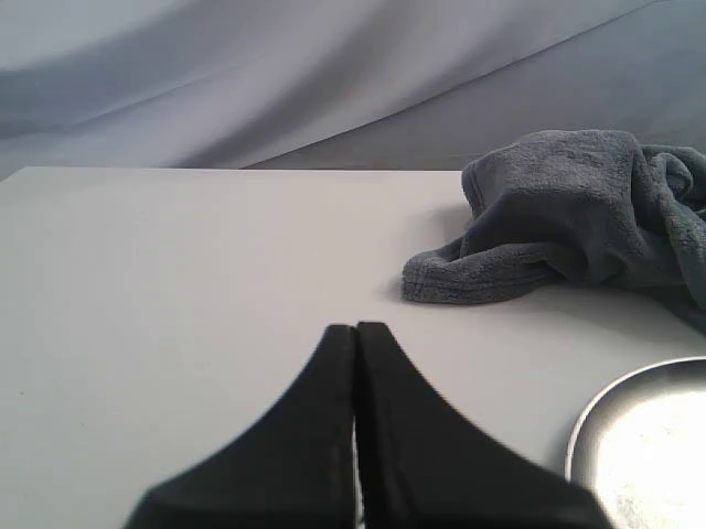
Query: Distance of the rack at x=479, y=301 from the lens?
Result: not in frame
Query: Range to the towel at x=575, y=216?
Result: approximately 383 millimeters
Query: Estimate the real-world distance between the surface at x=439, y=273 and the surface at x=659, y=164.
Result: approximately 175 millimeters
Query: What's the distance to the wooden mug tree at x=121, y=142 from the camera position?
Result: not found
